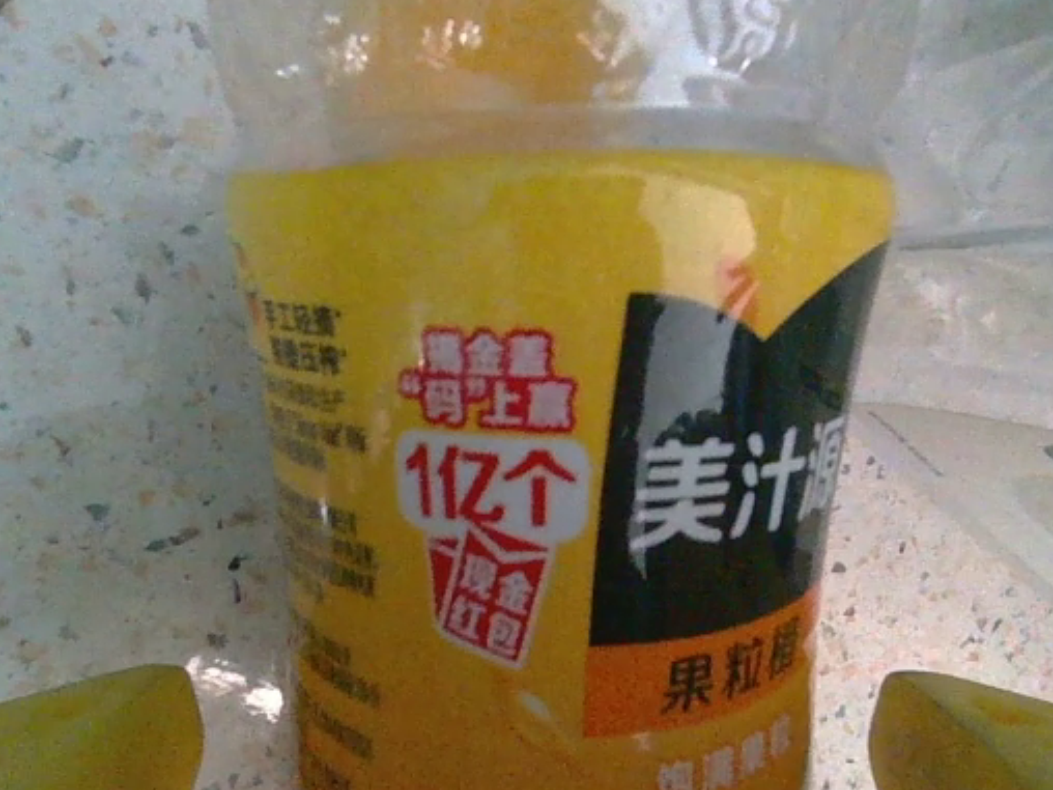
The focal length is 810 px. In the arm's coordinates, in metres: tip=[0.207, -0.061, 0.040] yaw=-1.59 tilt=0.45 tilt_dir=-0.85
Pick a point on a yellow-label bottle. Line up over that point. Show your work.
Yellow-label bottle: pixel (556, 301)
Spot straight below the gripper: (533, 710)
Gap right in the picture: about -0.009 m, ignoring height (the point only appears right of the landing spot because of the viewpoint)
Gap up in the picture: about 0.049 m
Picture right, in the arm's axes = (cos(yaw), sin(yaw)) = (cos(-1.59), sin(-1.59)) = (-0.019, -1.000)
Picture up, in the arm's axes = (-sin(yaw), cos(yaw)) = (1.000, -0.019)
Move = gap right * picture right + gap up * picture up = -0.009 * (-0.019, -1.000) + 0.049 * (1.000, -0.019) = (0.049, 0.008) m
New position = tip + move = (0.207, -0.061) + (0.049, 0.008) = (0.256, -0.053) m
Distance to move = sqrt(0.049^2 + 0.008^2) = 0.050 m
Lined up already (within 0.02 m)? 0.050 >= 0.02, so no
